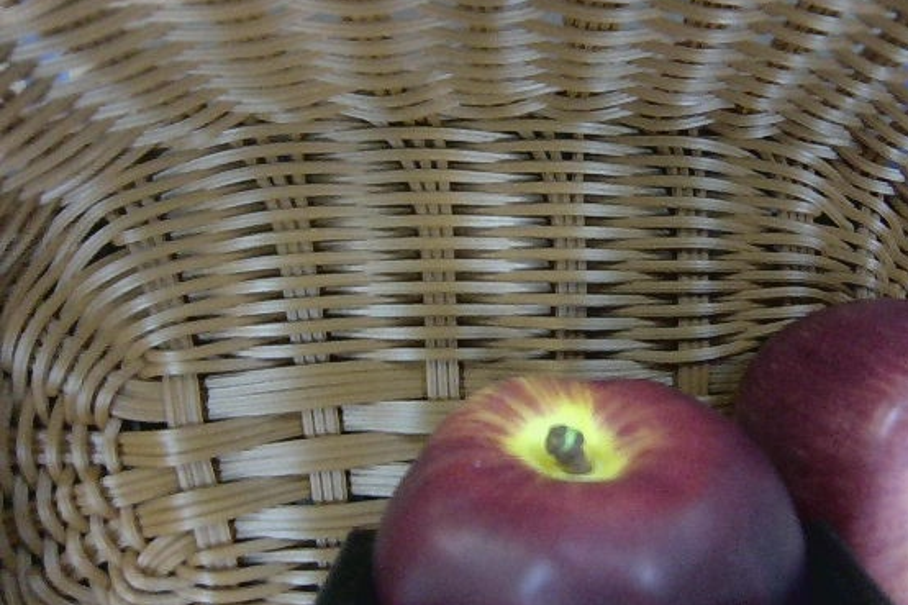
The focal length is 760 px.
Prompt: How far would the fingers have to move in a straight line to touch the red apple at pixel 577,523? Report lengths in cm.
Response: 4.3

